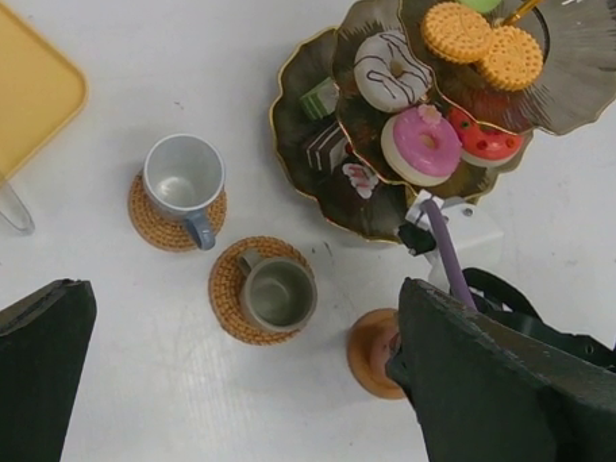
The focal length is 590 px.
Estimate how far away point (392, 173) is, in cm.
49.1
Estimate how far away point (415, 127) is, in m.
0.487
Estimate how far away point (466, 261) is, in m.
0.634
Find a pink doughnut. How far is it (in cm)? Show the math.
Position in the image: (420, 142)
Edge pixels: (394, 116), (448, 176)
Size in pixels = sqrt((448 - 394)**2 + (176 - 116)**2) = 81 px
Real size ~ 6.7 cm
Depth = focal length * real size / size in pixels = 590 * 6.7 / 81 = 48.8 cm
